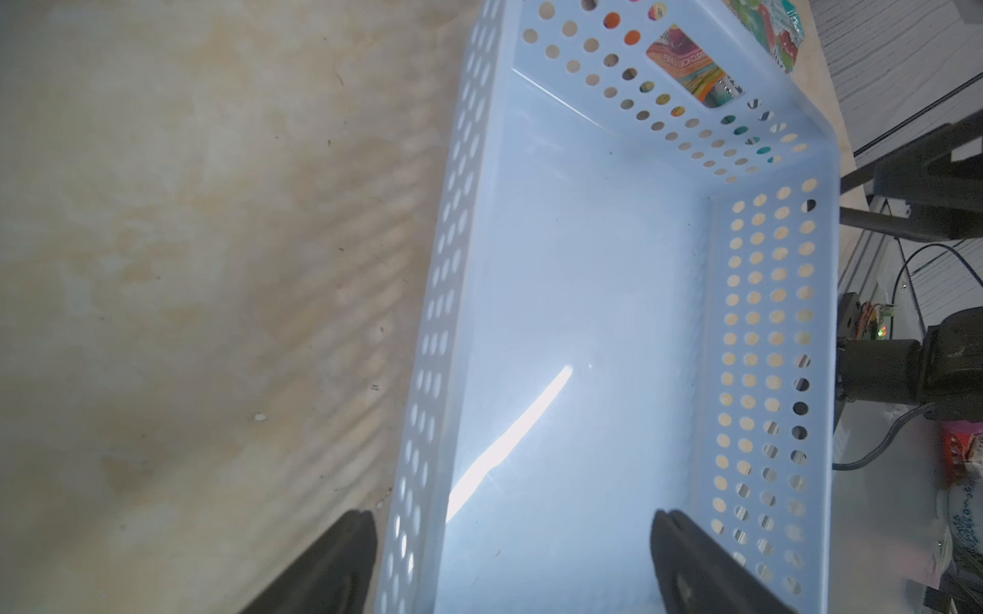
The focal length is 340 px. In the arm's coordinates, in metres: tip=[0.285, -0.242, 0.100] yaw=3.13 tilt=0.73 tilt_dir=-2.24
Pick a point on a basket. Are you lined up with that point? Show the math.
Basket: pixel (622, 385)
Spot straight below the gripper: (422, 450)
Gap right in the picture ~ 0.132 m
Gap up in the picture ~ 0.025 m
Picture right, in the arm's axes = (cos(yaw), sin(yaw)) = (cos(3.13), sin(3.13)) = (-1.000, 0.012)
Picture up, in the arm's axes = (-sin(yaw), cos(yaw)) = (-0.012, -1.000)
Move = gap right * picture right + gap up * picture up = 0.132 * (-1.000, 0.012) + 0.025 * (-0.012, -1.000) = (-0.132, -0.023) m
Goal = tip + move = (0.285, -0.242) + (-0.132, -0.023) = (0.153, -0.265) m
Distance to move = sqrt((-0.132)**2 + (-0.023)**2) = 0.134 m
Lined up (within 0.02 m)? 0.134 >= 0.02, so no
